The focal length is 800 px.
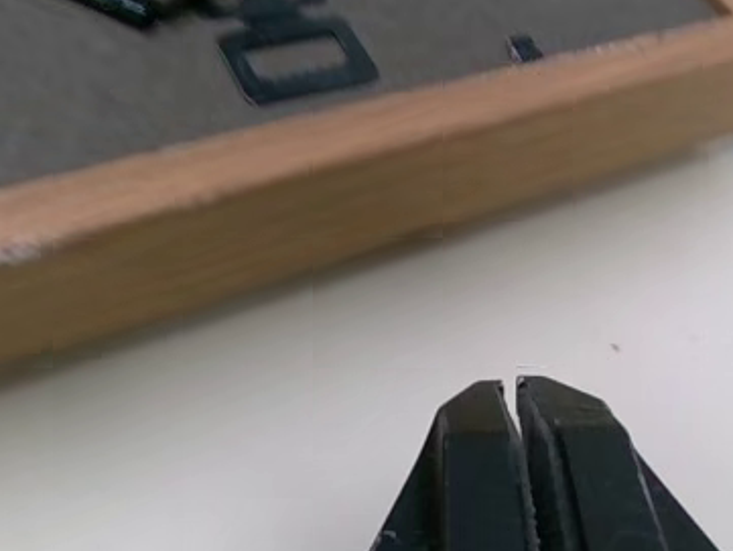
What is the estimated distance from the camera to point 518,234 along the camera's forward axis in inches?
5.30

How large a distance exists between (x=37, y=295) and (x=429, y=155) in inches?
2.17

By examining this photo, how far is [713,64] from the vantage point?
0.131 meters

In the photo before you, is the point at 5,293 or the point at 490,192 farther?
the point at 490,192

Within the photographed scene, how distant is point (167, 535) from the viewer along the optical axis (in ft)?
0.328

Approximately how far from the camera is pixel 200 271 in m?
0.111

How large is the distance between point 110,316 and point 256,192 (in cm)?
2.6

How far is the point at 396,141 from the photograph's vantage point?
112 millimetres

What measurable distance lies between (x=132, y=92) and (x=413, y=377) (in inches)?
2.16

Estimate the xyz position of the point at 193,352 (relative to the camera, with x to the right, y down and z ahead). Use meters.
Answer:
(-0.024, 0.011, 0.115)

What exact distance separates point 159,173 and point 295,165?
0.056 feet

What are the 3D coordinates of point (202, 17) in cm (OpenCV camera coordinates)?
(-2.4, -3.8, 12.2)

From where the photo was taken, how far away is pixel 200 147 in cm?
10.6

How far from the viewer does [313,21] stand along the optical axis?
0.126m

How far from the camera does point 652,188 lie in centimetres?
14.4

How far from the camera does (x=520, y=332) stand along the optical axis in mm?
123

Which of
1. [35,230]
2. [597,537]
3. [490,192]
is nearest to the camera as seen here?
[597,537]

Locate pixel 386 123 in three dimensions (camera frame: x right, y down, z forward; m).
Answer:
(0.003, -0.021, 0.113)

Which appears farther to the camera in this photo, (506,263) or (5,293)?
(506,263)

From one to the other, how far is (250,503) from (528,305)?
2.09 inches

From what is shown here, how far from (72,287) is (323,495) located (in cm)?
4.1

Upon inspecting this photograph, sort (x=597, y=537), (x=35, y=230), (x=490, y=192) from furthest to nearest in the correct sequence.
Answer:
(x=490, y=192), (x=35, y=230), (x=597, y=537)

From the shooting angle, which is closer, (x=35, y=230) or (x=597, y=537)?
(x=597, y=537)
